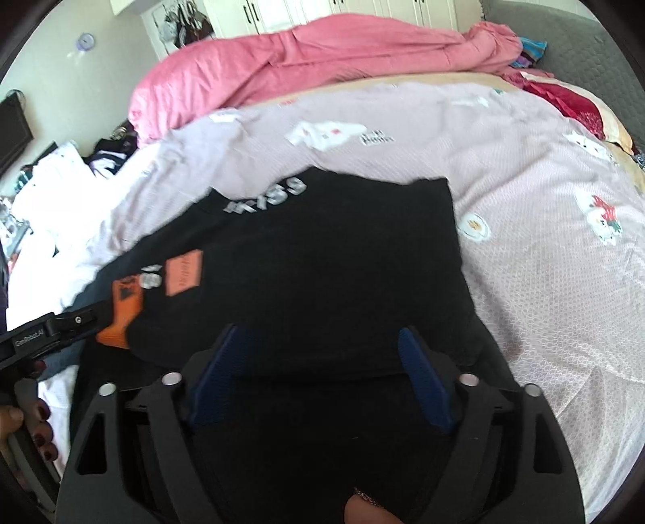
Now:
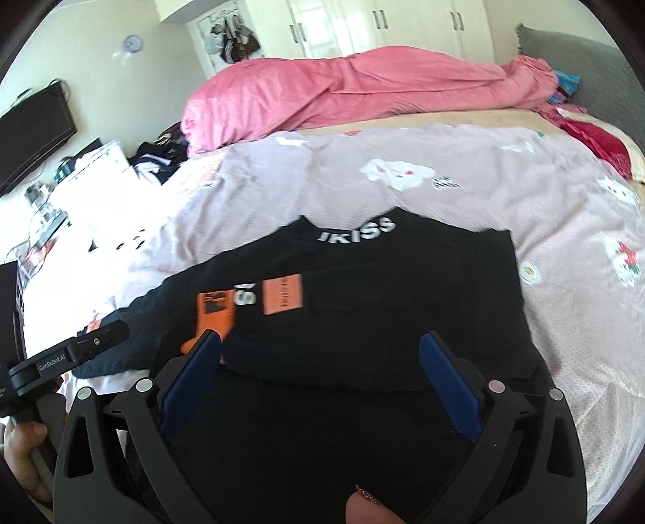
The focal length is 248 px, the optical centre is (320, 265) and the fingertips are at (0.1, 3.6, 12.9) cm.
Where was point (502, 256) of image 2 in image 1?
[434, 207]
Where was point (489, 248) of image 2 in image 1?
[418, 200]
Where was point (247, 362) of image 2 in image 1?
[149, 348]
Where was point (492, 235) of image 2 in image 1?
[425, 186]
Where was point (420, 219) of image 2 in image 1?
[337, 176]
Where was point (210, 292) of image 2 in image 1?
[123, 278]
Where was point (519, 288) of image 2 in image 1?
[458, 247]
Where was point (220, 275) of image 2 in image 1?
[137, 260]
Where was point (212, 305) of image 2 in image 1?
[124, 292]
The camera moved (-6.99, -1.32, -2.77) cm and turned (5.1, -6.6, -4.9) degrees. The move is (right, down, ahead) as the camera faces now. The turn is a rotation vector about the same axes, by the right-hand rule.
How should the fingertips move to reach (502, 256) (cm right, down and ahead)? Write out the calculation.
Match in image 1: (434, 207)
Lens distortion: too large to triangulate
Depth ≈ 20.9 cm
Right of the camera ≈ 19.2 cm
Down from the camera ≈ -0.9 cm
Offset = (right, down, depth) - fingertips = (19.2, -0.9, 20.9) - (0.1, 3.6, 12.9) = (19.1, -4.5, 8.0) cm
Between the fingers? no
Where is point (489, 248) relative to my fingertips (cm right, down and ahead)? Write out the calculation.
Match in image 1: (418, 200)
Lens distortion: too large to triangulate
Depth ≈ 22.2 cm
Right of the camera ≈ 18.3 cm
Down from the camera ≈ -1.7 cm
Offset = (right, down, depth) - fingertips = (18.3, -1.7, 22.2) - (0.1, 3.6, 12.9) = (18.2, -5.3, 9.3) cm
Between the fingers? no
